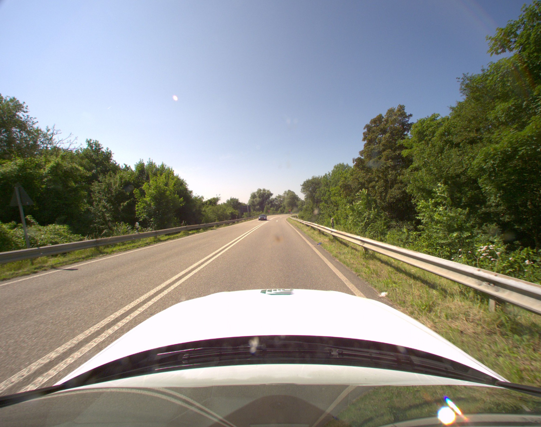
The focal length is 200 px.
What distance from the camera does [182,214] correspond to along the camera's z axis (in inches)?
1089

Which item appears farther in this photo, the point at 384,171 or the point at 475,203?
the point at 384,171

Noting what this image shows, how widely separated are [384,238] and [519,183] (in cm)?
613

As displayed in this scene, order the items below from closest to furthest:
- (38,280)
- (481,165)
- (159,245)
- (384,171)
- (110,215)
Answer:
(38,280), (481,165), (159,245), (384,171), (110,215)

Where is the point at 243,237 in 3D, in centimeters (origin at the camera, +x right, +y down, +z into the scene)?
(-194, 160, 1280)

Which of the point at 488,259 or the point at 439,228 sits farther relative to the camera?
the point at 439,228

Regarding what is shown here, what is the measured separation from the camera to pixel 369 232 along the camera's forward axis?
14.0m

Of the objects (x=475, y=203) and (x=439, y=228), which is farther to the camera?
(x=475, y=203)

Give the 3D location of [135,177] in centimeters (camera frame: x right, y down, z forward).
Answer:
(-1729, -430, 2517)

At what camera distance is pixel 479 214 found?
9943mm

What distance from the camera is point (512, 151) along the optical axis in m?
7.15

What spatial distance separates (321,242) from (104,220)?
22.5 meters

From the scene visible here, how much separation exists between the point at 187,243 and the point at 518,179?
15036 millimetres

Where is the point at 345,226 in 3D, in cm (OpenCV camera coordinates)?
(624, 125, 1772)

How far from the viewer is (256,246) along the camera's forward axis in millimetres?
9413

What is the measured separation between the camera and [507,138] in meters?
7.04

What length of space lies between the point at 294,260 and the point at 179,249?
5.63 m

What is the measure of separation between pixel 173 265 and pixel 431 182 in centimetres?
1327

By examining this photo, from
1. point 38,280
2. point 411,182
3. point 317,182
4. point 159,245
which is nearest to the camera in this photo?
point 38,280

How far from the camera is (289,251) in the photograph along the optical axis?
8.10m

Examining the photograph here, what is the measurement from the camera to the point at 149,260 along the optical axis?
6.96 metres

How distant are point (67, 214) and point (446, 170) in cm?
2317

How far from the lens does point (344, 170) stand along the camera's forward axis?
58614 mm
